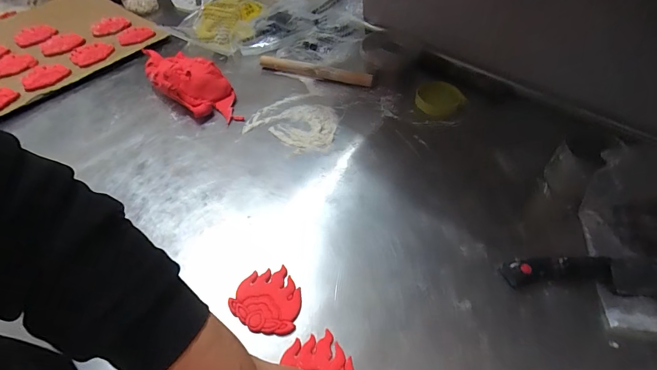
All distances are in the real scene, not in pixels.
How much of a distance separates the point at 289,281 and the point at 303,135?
27.4 cm

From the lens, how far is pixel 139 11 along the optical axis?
0.907 meters

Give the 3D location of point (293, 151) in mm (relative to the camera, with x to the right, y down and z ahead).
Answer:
(-60, -58, 605)

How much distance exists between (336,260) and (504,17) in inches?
30.05

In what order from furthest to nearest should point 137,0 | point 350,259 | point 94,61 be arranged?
point 137,0
point 94,61
point 350,259

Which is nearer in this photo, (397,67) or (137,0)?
(397,67)

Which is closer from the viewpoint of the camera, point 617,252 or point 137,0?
point 617,252

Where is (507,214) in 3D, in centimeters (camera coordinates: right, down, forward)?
(26.8, 4.5, 53.0)

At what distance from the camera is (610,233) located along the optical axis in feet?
1.581

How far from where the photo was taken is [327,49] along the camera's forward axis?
789 mm

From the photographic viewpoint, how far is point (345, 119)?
65.5 cm

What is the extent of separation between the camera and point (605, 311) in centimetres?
42.0

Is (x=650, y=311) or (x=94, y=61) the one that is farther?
(x=94, y=61)

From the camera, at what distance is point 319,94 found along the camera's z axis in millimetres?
702

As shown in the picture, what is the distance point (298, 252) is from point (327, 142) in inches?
8.69

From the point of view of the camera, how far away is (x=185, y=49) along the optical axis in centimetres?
80.0

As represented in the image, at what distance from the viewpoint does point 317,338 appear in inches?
16.08

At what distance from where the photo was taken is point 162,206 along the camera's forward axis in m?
0.527

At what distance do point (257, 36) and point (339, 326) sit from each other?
0.638 metres

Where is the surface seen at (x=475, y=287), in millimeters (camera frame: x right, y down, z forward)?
(185, 128, 445)

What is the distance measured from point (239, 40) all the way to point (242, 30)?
0.024m

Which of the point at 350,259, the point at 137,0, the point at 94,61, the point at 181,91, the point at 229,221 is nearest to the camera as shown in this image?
the point at 350,259

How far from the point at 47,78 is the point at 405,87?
0.725 metres
